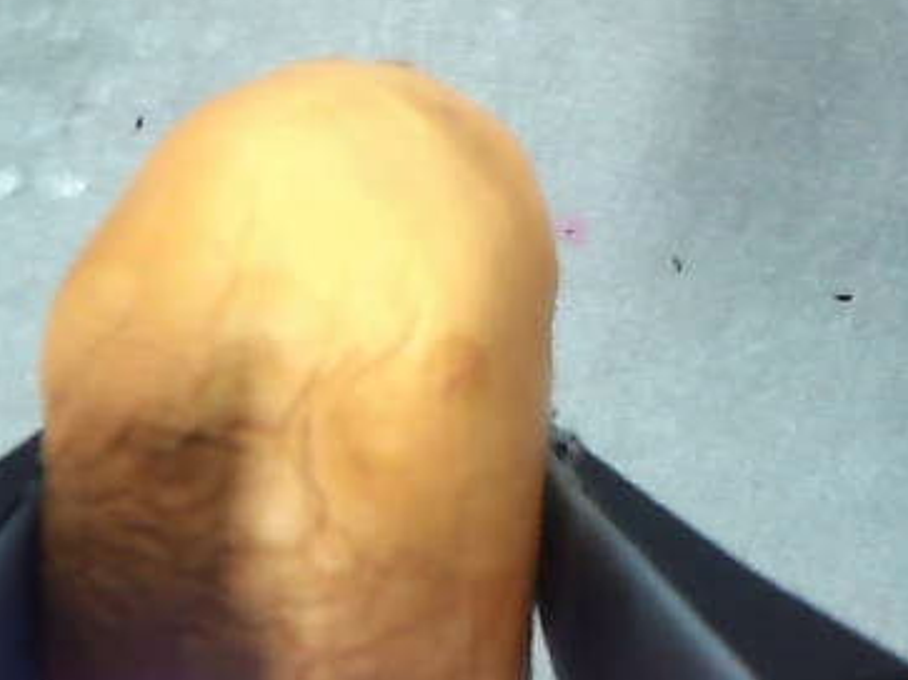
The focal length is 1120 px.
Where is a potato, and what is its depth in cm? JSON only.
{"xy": [298, 353], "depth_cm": 9.3}
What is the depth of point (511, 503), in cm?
10.2
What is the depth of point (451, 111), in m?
0.110
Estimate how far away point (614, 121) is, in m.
0.393
